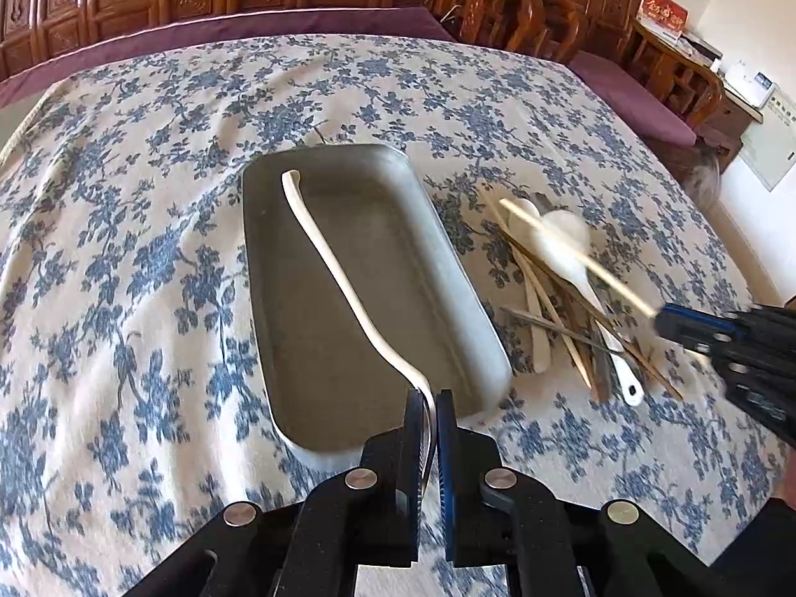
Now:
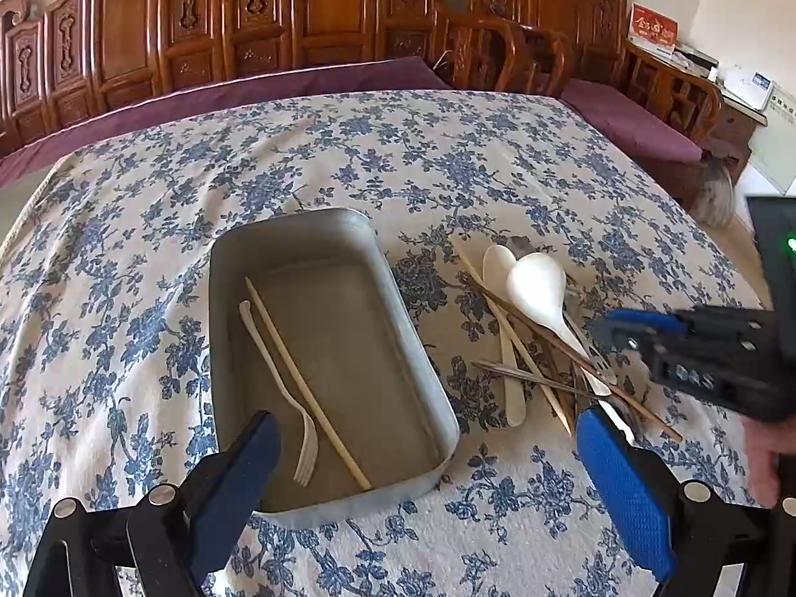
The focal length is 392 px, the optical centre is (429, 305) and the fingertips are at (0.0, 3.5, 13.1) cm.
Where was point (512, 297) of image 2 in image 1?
[539, 251]
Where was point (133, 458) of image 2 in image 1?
[144, 400]
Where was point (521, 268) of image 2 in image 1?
[546, 224]
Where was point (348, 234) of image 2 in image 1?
[383, 171]
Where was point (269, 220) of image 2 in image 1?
[293, 151]
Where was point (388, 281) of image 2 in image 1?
[430, 220]
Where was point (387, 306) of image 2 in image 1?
[422, 246]
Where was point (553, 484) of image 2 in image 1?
[573, 430]
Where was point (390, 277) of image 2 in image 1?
[433, 216]
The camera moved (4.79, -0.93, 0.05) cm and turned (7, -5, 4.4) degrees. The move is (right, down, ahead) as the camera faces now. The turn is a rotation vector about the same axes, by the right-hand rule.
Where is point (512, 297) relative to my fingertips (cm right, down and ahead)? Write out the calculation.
In image 1: (539, 251)
Lens distortion: small
With the camera's turn undone = (539, 251) rotated by (-7, 5, -4.4) degrees = (573, 289)
Shift in x = 573 - 512 = 61 px
Pixels from centre = 573 - 429 = 144 px
Depth = (focal length * move right - pixels from centre * move ahead) / shift = (392 * 4.79 - 144 * 0.05) / 61 = (1877.68 - 7.2) / 61 = 1870.48 / 61 = 30.7 cm
Right of the camera = (x - centre x) * depth / focal length = (512 - 429) * 30.7 / 392 = 6.5 cm
Down from the camera = (y - centre y) * depth / focal length = (297 - 305) * 30.7 / 392 = -0.6 cm
Offset = (right, down, depth) - fingertips = (6.5, -0.6, 30.7) - (0.0, 3.5, 13.1) = (6.5, -4.1, 17.6) cm
If I closed now, would that point be between the fingertips? no
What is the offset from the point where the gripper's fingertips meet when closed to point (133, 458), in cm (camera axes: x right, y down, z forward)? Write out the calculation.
In image 1: (144, 400)
Lens distortion: too large to triangulate
Depth by eye: about 19.4 cm
Right of the camera: about -20.1 cm
Down from the camera: about 10.4 cm
Offset = (right, down, depth) - fingertips = (-20.1, 10.4, 19.4) - (0.0, 3.5, 13.1) = (-20.1, 6.9, 6.3) cm
If I closed now, would that point be between the fingertips? no
